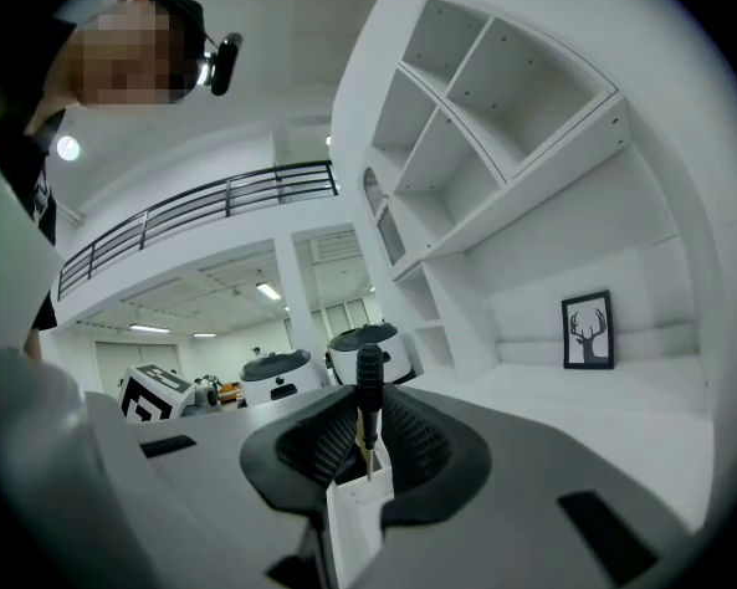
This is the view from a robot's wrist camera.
**dist the spot at pixel <474, 209> to the small screwdriver at <368, 388>? (Unit: centimeters)**
82.1 cm

**dist the spot at pixel <281, 378> to the spot at pixel <382, 288>? (Unit: centimeters)**
129.4 cm

**dist the spot at pixel <226, 296> to the spot at pixel <407, 255>? (Unit: centimeters)**
431.9 cm

**dist the spot at pixel <334, 252> to the spot at pixel <430, 209>? (Unit: centimeters)**
275.5 cm

**Relative to the camera, is the spot at pixel <226, 296> nearer than the small screwdriver at <368, 388>?**
no

